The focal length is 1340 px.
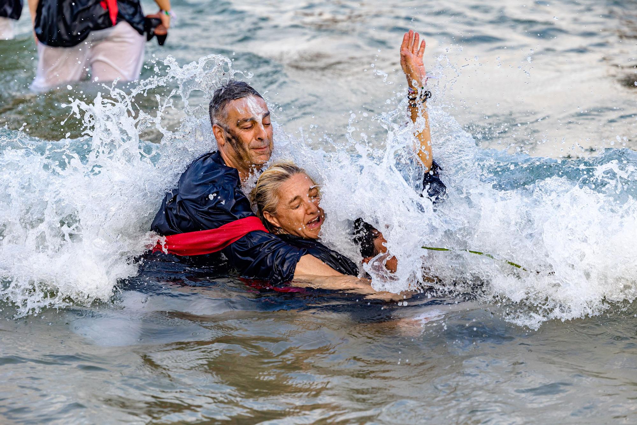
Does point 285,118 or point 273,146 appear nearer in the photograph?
point 273,146

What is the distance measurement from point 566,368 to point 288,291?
2.48m

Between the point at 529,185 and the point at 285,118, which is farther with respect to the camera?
the point at 285,118

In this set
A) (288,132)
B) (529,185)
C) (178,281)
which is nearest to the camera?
(178,281)

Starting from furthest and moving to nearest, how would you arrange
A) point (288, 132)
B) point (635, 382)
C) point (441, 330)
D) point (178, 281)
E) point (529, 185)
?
1. point (288, 132)
2. point (529, 185)
3. point (178, 281)
4. point (441, 330)
5. point (635, 382)

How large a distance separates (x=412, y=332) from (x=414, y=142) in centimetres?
256

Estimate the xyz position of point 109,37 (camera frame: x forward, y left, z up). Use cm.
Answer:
(1470, 229, 192)

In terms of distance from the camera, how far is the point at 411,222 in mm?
8836

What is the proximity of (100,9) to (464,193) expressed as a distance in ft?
18.2

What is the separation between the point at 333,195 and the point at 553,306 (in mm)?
2003

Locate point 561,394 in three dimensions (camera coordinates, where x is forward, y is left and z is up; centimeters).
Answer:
(659, -119, -89)

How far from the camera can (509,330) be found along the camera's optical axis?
25.9 feet

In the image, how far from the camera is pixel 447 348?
7.54 metres

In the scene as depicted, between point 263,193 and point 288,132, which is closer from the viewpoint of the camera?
point 263,193

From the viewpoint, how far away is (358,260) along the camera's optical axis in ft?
32.4

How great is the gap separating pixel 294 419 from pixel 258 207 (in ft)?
11.9

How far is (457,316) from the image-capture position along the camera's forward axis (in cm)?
825

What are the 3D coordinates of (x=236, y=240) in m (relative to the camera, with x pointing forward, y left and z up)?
(9.10, 0.56, -0.19)

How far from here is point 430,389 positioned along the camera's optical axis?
22.1ft

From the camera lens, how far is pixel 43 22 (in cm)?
1423

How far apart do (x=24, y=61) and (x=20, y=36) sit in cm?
227

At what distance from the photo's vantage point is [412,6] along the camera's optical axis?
24969 millimetres

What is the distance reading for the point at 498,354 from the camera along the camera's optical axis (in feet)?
24.2
